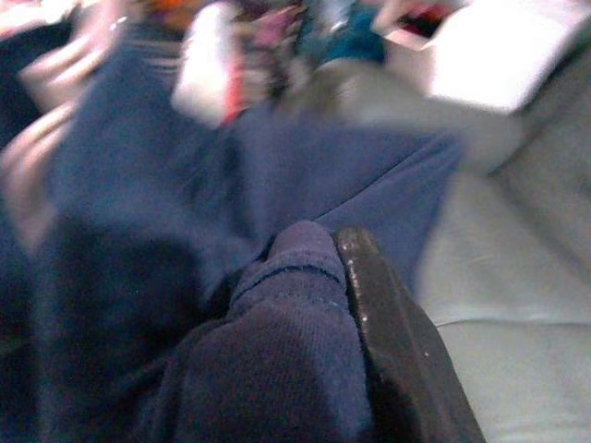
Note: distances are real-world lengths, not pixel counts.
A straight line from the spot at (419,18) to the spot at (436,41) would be 0.182 m long.
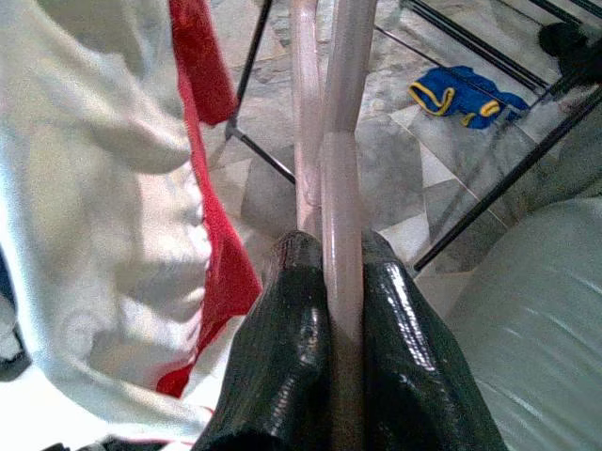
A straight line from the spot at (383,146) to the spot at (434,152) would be 0.126 m long.
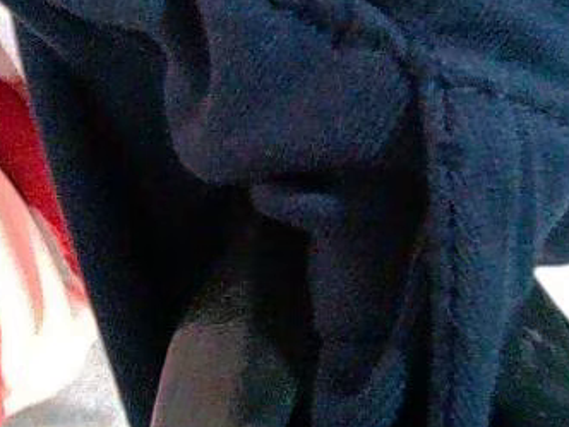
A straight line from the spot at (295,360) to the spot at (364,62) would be 0.026 m long.
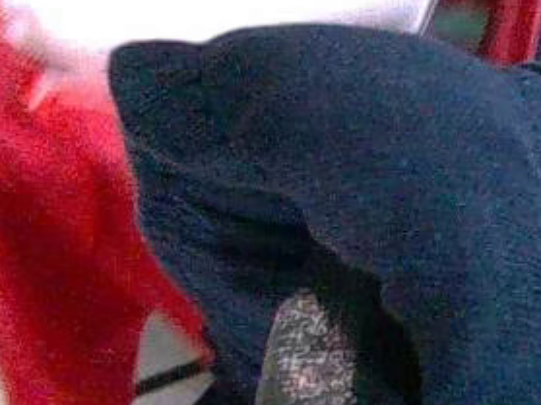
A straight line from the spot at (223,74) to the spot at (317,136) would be 0.015 m long.
